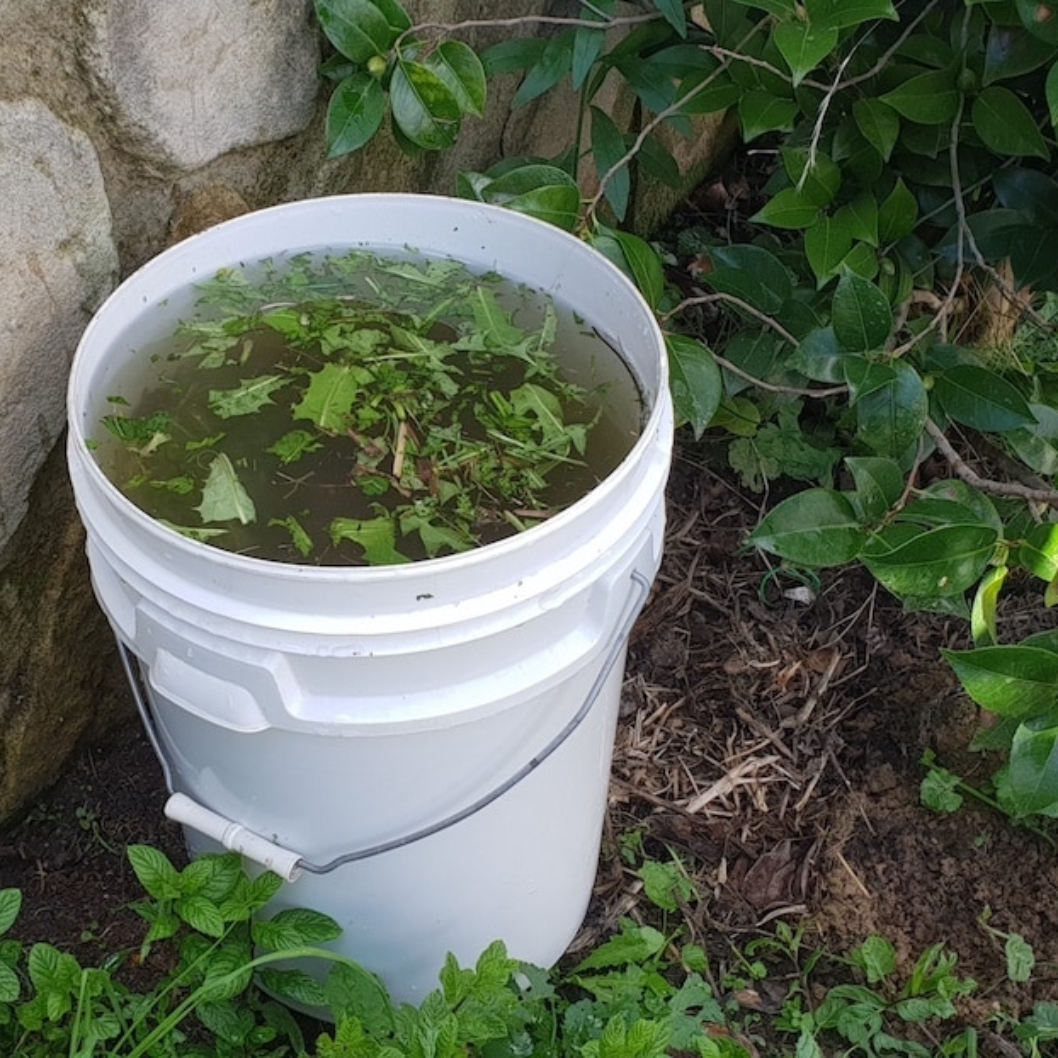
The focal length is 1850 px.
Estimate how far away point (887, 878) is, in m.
1.23
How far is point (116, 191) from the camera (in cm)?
103.3
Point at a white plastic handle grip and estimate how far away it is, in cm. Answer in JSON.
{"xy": [233, 837], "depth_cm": 99.9}
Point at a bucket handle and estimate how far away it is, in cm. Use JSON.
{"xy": [291, 858], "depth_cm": 99.2}
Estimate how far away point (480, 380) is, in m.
1.01
